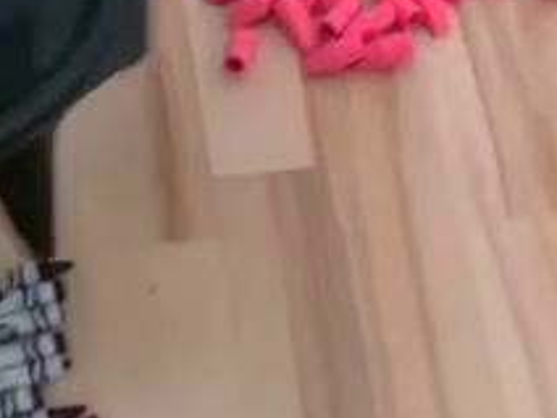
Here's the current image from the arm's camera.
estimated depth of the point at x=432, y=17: 0.371 m
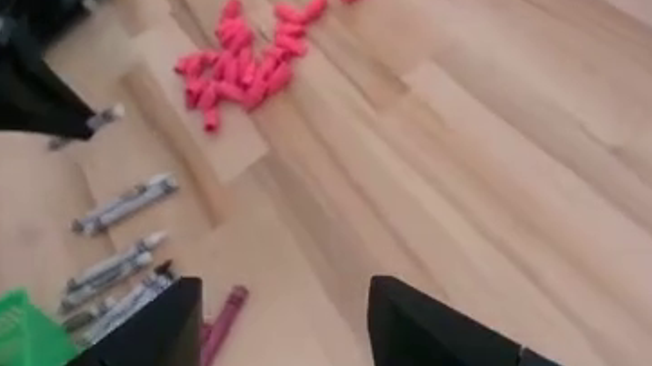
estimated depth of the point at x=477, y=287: 0.319 m
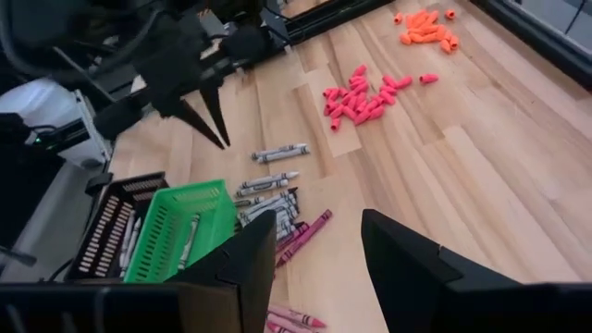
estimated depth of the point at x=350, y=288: 0.307 m
